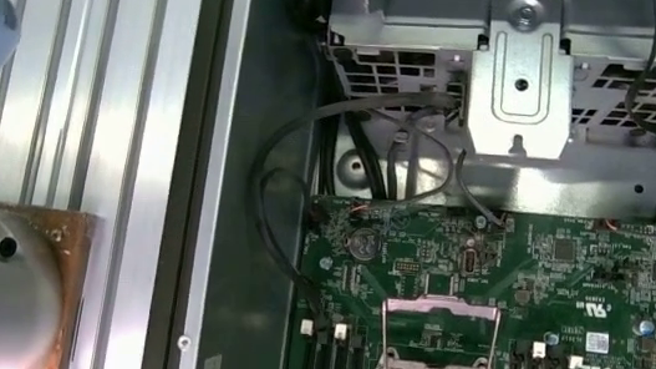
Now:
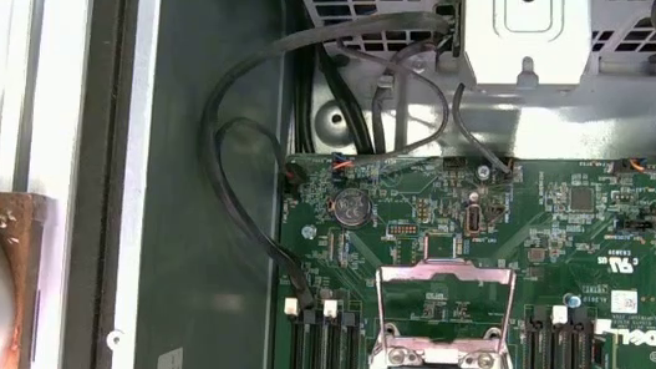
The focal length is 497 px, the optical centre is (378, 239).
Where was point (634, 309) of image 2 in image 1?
[605, 350]
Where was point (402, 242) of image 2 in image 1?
[406, 277]
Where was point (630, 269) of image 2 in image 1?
[604, 314]
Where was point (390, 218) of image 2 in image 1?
[397, 256]
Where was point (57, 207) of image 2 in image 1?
[105, 227]
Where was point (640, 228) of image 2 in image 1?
[613, 279]
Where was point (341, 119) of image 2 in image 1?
[360, 166]
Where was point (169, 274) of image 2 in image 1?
[219, 294]
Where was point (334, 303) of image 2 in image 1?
[344, 327]
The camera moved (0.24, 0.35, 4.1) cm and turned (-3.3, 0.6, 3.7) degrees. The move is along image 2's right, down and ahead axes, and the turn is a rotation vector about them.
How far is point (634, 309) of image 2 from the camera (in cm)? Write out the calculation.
Match in image 1: (605, 350)
Lens distortion: small
Without the rotation = (605, 350) rotated by (3.3, -0.6, -3.7) degrees = (602, 305)
Disparity in x = 602 - 634 = -32 px
Pixels from centre = 602 - 378 = 224 px
Depth = (focal length * move right - pixels from centre * move ahead) / disparity = (497 * 0.24 - 224 * 4.1) / (-32) = (119.28 - 918.4) / (-32) = -799.12 / (-32) = 25.0 cm
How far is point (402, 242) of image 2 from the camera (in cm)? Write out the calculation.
Match in image 1: (406, 277)
Lens distortion: small
Without the rotation = (406, 277) rotated by (3.3, -0.6, -3.7) degrees = (402, 247)
Disparity in y = 247 - 242 = 5 px, too small to triangulate
Depth: about 27.0 cm
